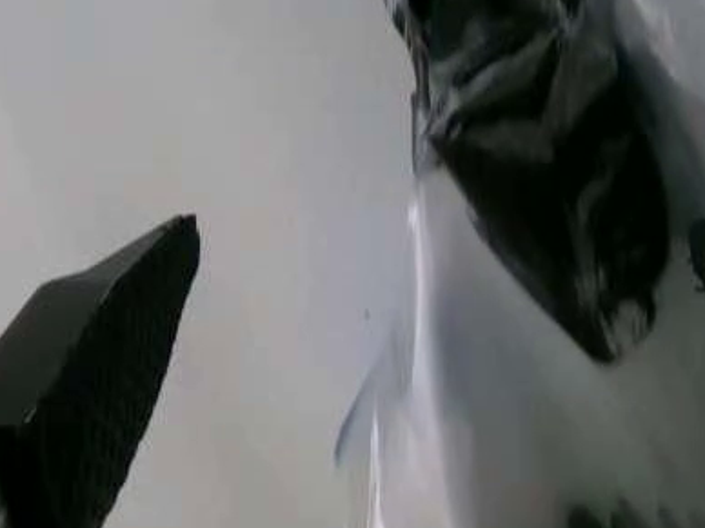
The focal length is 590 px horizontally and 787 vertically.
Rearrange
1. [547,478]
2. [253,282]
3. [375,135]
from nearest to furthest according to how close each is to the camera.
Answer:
1. [547,478]
2. [375,135]
3. [253,282]

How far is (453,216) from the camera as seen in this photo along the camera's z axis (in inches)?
6.62

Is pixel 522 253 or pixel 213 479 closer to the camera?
pixel 522 253

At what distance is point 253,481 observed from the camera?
14.96 inches

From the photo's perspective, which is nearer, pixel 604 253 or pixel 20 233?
pixel 604 253

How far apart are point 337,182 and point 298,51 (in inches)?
1.68

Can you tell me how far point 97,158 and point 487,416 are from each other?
274 millimetres

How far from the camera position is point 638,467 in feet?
0.56

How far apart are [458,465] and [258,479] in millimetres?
223

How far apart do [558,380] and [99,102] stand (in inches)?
10.79

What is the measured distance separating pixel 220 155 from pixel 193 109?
0.070 feet

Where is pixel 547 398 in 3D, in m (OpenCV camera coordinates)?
(0.059, 0.030, 0.178)

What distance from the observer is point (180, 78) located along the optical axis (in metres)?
0.28

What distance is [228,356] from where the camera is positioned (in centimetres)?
34.6

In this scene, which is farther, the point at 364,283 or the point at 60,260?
the point at 60,260

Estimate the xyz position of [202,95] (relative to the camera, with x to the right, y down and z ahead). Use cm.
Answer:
(-7.1, -6.0, 27.8)

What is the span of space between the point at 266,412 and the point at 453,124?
0.23 meters

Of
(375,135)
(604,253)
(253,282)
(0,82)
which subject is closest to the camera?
(604,253)

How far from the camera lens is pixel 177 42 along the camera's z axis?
0.28 meters

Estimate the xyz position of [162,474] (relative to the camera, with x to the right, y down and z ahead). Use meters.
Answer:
(-0.144, 0.119, 0.461)

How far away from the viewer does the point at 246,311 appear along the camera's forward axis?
0.32 metres

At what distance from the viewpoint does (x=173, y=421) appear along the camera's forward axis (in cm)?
41.9

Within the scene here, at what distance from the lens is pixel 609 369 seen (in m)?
0.17
